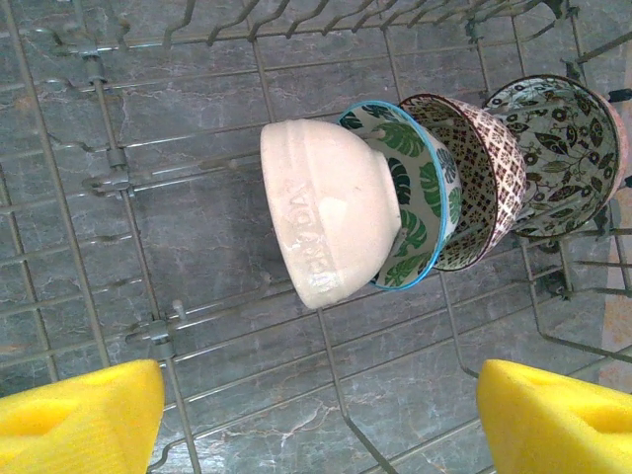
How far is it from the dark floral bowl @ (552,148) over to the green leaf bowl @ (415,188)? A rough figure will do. 13 cm
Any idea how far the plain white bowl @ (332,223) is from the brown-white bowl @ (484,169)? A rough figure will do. 10 cm
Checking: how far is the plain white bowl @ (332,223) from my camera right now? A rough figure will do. 19 cm
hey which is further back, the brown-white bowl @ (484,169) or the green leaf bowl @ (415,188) the green leaf bowl
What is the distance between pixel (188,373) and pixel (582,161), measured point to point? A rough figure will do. 34 cm
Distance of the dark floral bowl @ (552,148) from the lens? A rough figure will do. 31 cm
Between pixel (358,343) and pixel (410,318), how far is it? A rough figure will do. 5 cm
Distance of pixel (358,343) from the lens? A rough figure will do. 33 cm
